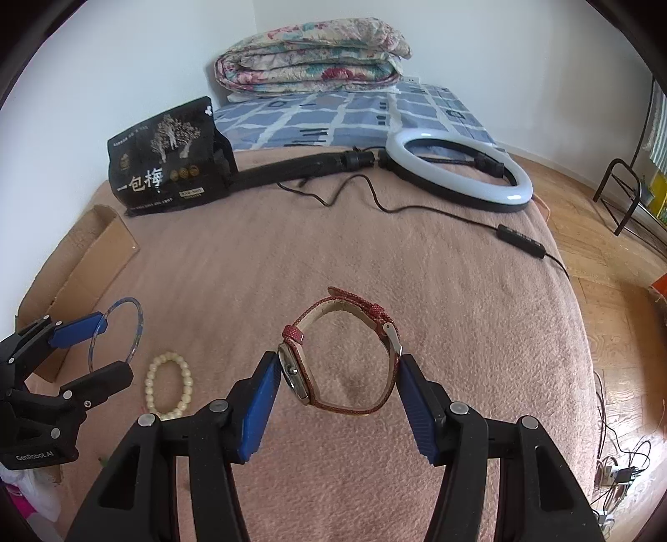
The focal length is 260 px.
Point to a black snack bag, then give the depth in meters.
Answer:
[167, 167], 0.289 meters

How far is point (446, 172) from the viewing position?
0.275 meters

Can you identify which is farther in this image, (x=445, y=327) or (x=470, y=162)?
(x=470, y=162)

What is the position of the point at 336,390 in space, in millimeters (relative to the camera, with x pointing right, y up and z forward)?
(1, -72, 172)

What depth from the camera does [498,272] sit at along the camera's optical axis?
0.222 m

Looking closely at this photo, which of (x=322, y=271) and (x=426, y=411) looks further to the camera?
(x=322, y=271)

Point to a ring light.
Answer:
(463, 167)

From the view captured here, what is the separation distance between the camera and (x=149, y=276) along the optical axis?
24.9cm

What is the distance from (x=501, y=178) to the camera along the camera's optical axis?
1.085 ft

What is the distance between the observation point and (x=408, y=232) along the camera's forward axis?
259mm

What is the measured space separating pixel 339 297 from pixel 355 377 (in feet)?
0.258

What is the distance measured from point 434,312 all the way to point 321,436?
13.1 cm

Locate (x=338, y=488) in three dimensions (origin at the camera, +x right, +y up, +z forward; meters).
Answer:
(0.003, -0.130, 0.131)

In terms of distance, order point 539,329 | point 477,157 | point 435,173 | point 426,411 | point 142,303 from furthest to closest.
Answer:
point 477,157 → point 435,173 → point 142,303 → point 539,329 → point 426,411

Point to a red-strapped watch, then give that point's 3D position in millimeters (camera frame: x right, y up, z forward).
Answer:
(298, 371), at (-16, -37, 111)

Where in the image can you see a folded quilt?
(313, 54)

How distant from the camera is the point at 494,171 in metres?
0.328

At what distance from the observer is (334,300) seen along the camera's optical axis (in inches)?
5.00

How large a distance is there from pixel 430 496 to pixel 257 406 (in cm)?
13.9

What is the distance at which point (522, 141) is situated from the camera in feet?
3.331

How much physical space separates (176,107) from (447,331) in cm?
41.5
